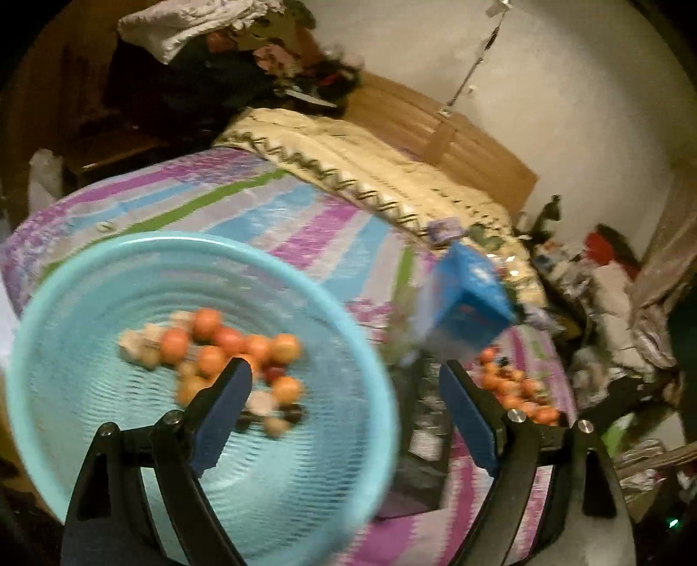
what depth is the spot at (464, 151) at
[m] Depth: 1.498 metres.
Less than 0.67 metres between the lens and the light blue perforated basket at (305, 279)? yes
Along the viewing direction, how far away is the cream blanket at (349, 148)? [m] About 1.048 metres.
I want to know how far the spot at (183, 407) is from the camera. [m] The depth is 0.218 metres.
